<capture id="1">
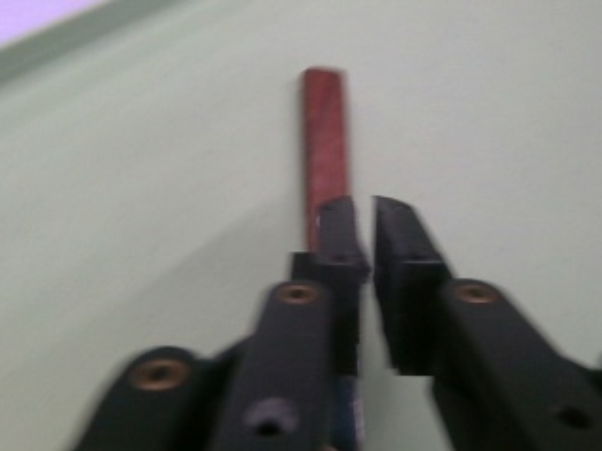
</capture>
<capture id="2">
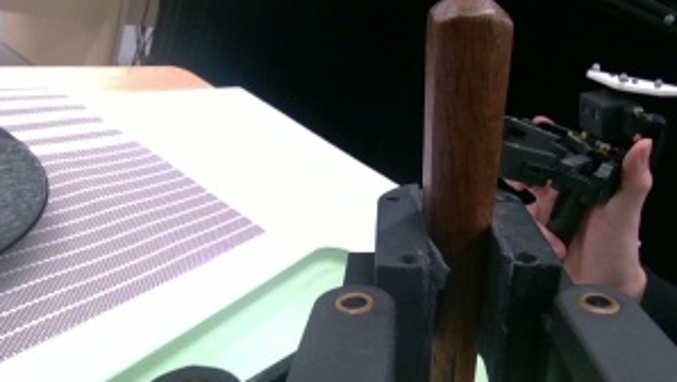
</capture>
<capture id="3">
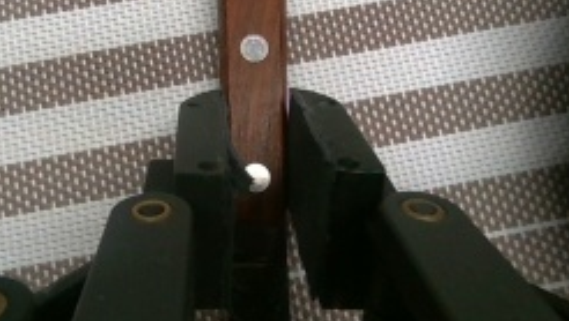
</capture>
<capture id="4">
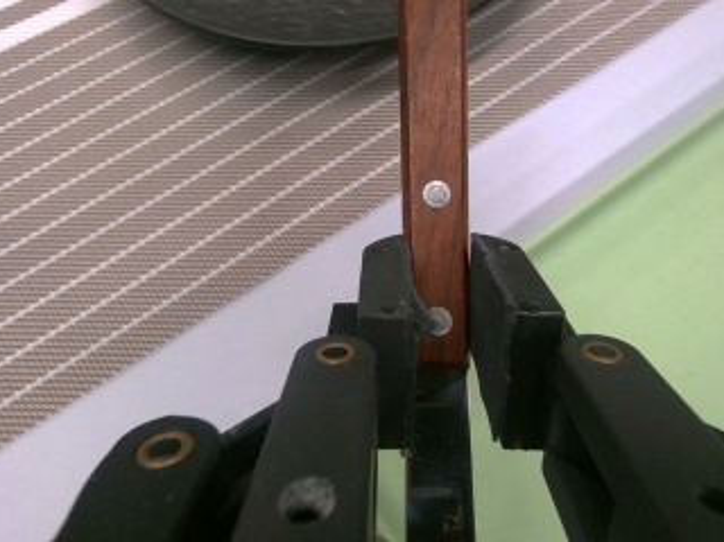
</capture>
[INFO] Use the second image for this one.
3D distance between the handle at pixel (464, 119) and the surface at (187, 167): 16.2 inches
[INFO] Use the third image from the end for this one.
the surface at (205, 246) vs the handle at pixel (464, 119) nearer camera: the handle at pixel (464, 119)
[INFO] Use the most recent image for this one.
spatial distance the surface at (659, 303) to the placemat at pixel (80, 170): 8.6 inches
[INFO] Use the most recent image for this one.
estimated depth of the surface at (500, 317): 3.0 inches
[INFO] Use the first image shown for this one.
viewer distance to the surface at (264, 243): 5.1 inches
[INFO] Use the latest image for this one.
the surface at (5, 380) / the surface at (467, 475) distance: 6.2 inches
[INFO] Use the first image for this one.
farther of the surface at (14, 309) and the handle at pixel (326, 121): the handle at pixel (326, 121)
